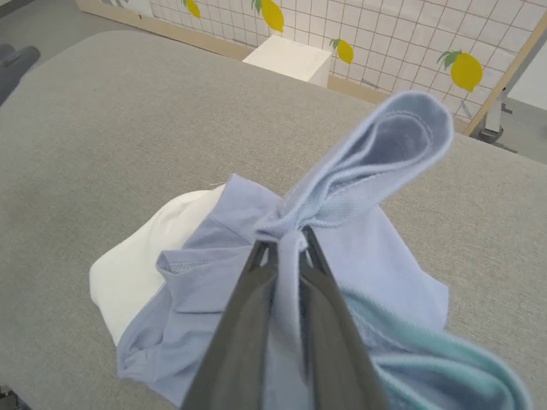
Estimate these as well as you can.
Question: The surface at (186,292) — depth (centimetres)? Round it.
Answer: 23 centimetres

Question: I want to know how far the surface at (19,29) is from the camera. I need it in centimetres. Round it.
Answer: 132 centimetres

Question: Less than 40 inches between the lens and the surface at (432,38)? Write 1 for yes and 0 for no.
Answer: 1

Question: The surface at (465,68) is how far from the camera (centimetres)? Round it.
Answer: 71 centimetres

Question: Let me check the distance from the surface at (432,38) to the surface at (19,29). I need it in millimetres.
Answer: 1809 millimetres

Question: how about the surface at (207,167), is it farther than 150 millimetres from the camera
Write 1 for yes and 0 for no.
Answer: 1

